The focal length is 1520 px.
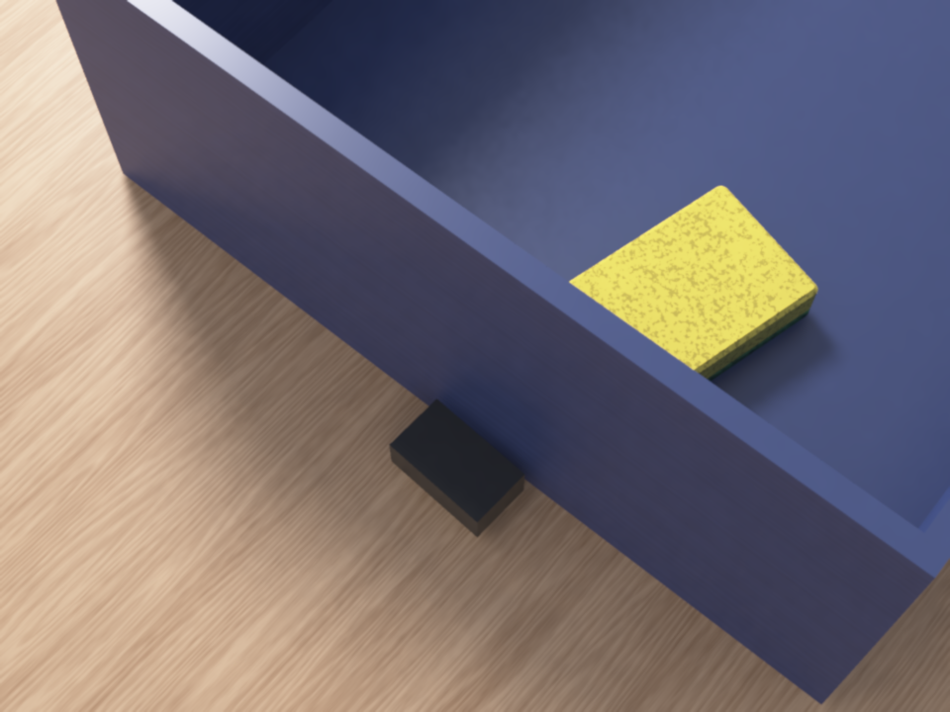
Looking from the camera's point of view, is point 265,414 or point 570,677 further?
point 265,414

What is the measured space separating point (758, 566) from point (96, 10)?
0.328 m

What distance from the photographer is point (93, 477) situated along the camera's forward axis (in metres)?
0.659

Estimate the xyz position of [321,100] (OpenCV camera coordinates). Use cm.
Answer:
(-7.5, -12.5, 74.1)

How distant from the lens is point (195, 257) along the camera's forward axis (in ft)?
2.319

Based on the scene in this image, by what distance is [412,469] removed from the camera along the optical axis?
0.646 m

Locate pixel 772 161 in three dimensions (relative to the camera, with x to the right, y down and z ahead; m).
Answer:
(0.142, -0.093, 0.725)

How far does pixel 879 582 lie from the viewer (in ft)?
1.615

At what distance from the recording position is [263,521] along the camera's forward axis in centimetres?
65.0

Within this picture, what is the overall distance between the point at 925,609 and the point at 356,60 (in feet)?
1.219

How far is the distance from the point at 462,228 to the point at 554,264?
18.9 cm

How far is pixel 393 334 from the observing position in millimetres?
635

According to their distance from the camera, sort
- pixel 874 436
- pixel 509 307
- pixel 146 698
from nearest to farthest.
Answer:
1. pixel 509 307
2. pixel 146 698
3. pixel 874 436

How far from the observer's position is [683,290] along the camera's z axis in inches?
26.29

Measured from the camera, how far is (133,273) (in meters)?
0.703

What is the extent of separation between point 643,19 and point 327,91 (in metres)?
0.163

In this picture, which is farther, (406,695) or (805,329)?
(805,329)
